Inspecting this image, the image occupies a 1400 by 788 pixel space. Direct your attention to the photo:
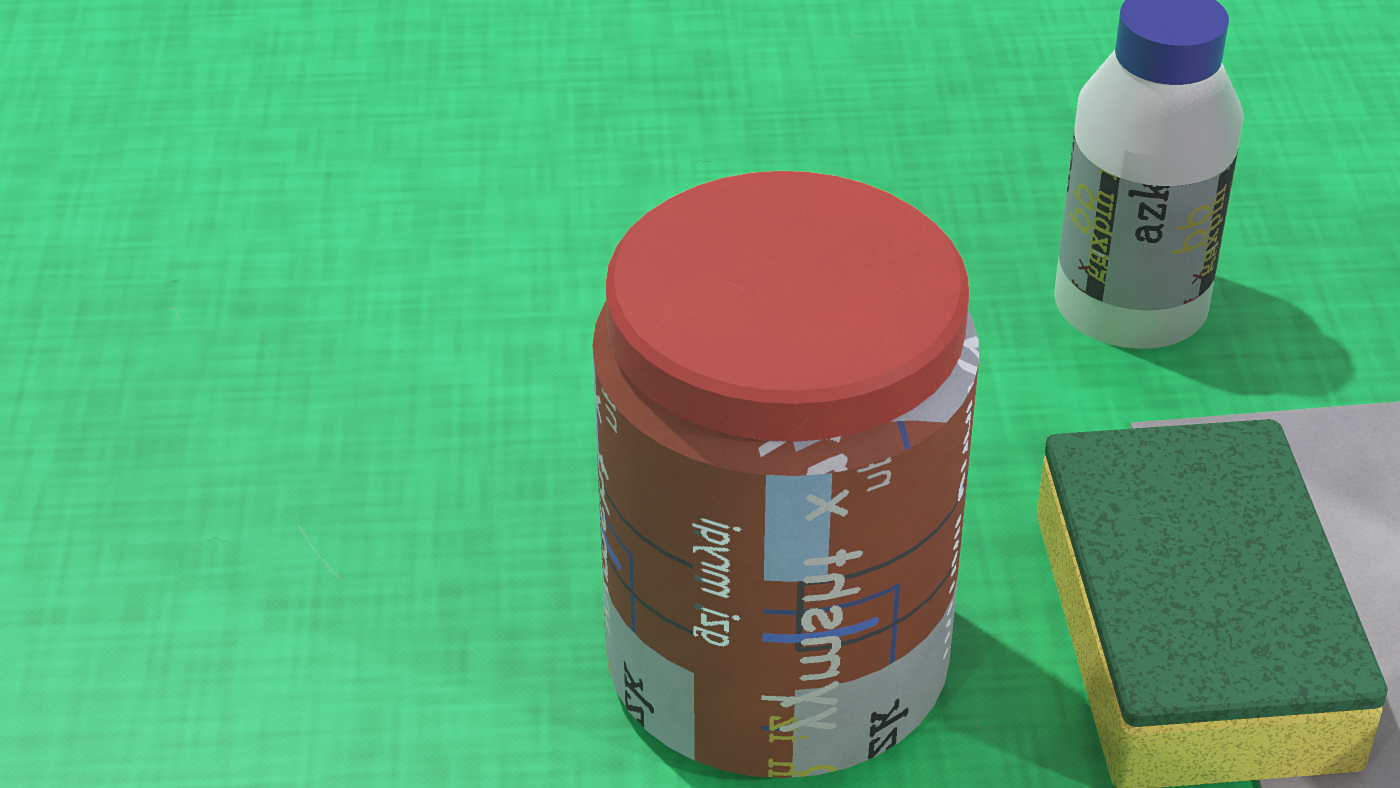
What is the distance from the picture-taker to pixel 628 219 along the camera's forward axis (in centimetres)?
76.7

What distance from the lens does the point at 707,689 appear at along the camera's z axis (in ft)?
1.888

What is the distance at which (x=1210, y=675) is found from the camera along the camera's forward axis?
58.1 centimetres

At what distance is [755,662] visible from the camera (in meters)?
0.564

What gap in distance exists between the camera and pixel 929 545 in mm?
558

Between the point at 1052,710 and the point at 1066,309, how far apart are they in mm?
156

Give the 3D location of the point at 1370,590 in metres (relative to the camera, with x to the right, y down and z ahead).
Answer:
(0.180, 0.053, 0.644)

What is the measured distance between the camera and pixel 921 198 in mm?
775

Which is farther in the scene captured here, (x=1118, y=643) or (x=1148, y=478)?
(x=1148, y=478)

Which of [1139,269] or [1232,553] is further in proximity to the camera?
[1139,269]

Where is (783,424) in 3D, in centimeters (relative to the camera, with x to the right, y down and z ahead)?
(1.8, 0.7, 51.7)

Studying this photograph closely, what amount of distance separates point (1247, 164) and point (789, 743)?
30.4 centimetres

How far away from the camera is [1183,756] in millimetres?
585

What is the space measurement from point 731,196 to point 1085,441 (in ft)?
0.450

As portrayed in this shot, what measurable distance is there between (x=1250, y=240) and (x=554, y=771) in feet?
0.981

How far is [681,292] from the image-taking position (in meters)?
0.538

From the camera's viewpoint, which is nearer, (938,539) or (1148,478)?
(938,539)
